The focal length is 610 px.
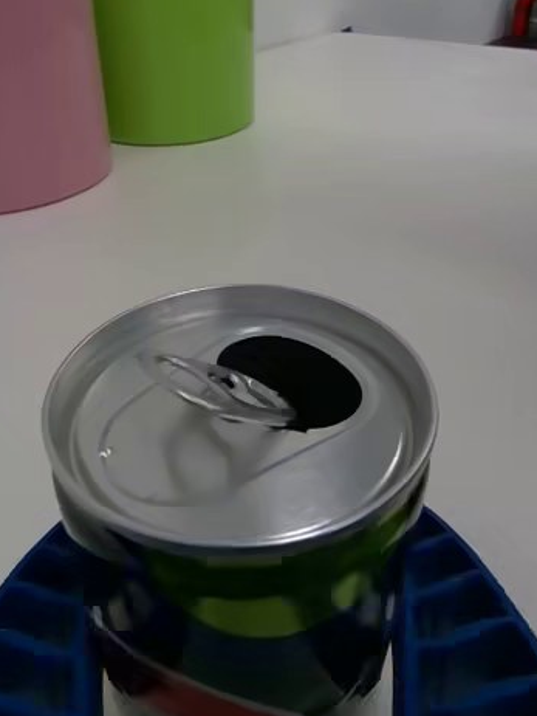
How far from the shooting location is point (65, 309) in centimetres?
28.9

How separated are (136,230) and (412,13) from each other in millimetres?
914

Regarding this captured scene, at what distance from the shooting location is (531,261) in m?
0.32

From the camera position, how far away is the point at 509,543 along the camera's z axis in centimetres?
18.3

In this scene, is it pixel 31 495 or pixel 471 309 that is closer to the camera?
pixel 31 495

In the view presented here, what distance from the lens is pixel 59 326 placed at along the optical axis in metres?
0.28

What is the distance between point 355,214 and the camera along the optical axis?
365 mm

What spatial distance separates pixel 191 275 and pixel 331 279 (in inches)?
2.85

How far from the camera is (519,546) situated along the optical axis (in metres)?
0.18

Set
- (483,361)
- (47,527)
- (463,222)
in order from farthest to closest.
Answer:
(463,222) → (483,361) → (47,527)

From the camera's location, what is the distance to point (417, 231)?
1.136ft

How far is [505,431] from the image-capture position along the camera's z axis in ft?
0.72

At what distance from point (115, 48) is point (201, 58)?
0.211 feet

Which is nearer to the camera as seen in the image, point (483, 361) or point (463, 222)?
point (483, 361)

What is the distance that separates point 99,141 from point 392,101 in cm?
30.5

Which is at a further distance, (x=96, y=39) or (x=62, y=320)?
(x=96, y=39)

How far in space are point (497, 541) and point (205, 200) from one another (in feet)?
0.92

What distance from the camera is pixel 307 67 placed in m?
0.70

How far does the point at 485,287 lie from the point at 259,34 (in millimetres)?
619

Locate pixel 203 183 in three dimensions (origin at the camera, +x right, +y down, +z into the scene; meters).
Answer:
(-0.045, -0.121, 0.415)

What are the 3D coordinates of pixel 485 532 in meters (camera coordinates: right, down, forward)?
(0.064, 0.052, 0.186)

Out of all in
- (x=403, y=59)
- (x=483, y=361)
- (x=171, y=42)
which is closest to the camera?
(x=483, y=361)

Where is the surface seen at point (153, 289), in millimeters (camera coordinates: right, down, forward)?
(-57, -35, 301)
